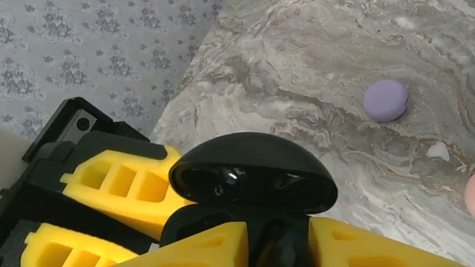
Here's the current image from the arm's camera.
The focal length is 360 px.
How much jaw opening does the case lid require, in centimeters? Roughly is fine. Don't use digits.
two centimetres
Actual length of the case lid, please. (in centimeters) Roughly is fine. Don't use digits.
four centimetres
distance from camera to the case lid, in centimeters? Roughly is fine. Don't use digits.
nine centimetres
